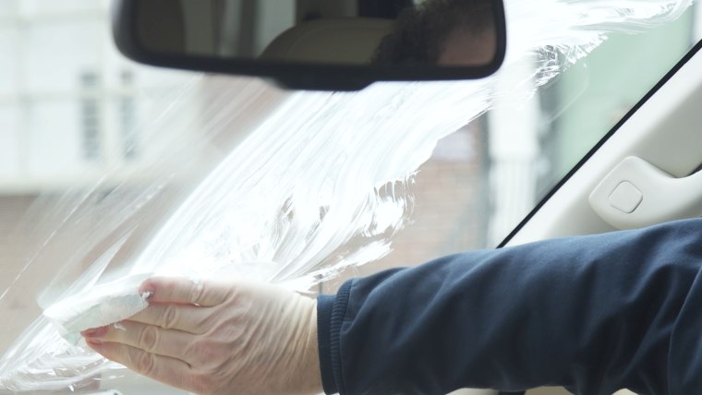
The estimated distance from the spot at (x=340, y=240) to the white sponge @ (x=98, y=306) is 0.250 m.
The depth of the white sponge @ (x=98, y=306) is 1.148 m.
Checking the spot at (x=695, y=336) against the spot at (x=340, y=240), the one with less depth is the spot at (x=695, y=336).
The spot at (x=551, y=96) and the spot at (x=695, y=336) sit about 0.377 m from each other.
